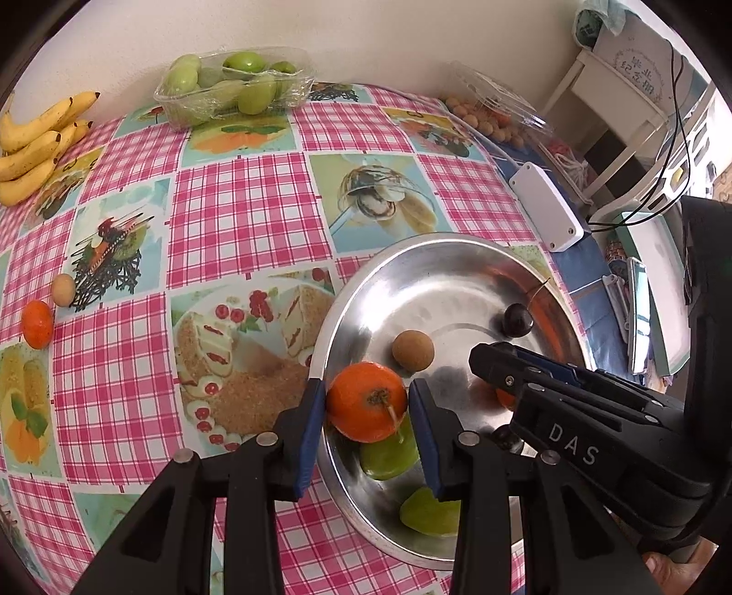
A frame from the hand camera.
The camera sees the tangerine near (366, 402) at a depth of 11 cm.
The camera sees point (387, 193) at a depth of 24 cm.
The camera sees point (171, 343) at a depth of 15 cm.
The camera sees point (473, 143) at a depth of 32 cm.
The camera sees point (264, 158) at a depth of 22 cm.
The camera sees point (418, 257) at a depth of 19 cm.
